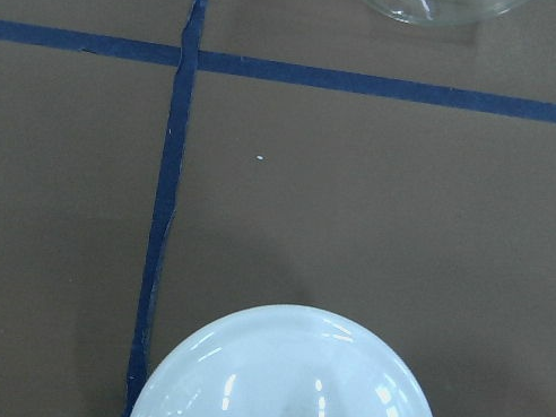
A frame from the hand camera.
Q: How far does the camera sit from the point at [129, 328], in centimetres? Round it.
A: 23 centimetres
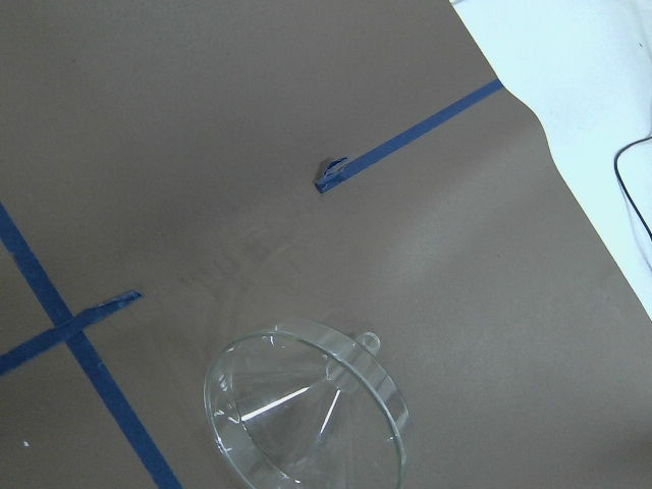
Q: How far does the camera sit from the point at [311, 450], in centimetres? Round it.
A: 29 centimetres
